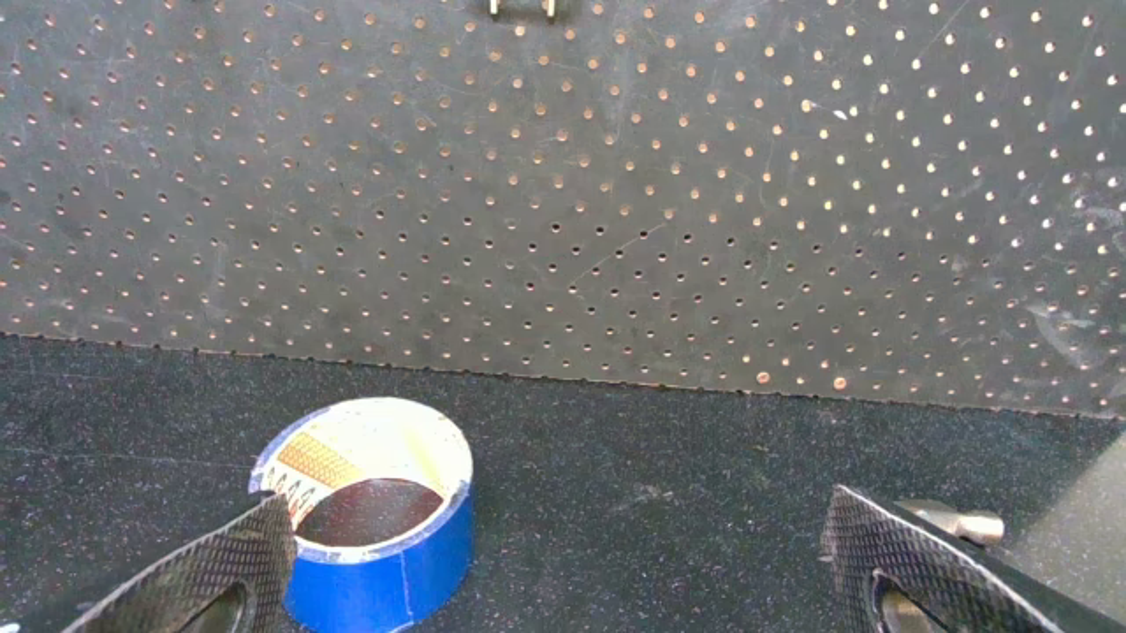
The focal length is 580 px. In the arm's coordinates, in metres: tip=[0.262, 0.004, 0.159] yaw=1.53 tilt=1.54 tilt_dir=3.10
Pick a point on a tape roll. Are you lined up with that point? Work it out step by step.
Tape roll: pixel (366, 512)
Where the gripper would land if lowered vertically: below the image
Error right in the image ≈ -0.085 m
Error up in the image ≈ 0.121 m
Image right, in the arm's axes = (cos(yaw), sin(yaw)) = (cos(1.53), sin(1.53)) = (0.041, 0.999)
Image up, in the arm's axes = (-sin(yaw), cos(yaw)) = (-0.999, 0.041)
Move = error right × image right + error up × image up = -0.085 × (0.041, 0.999) + 0.121 × (-0.999, 0.041) = (-0.124, -0.080) m
Goal = tip + move = (0.262, 0.004) + (-0.124, -0.080) = (0.138, -0.076) m
Distance to move = √((-0.124)² + (-0.080)²) = 0.148 m
Lined up (within 0.02 m)? 0.148 ≥ 0.02, so no
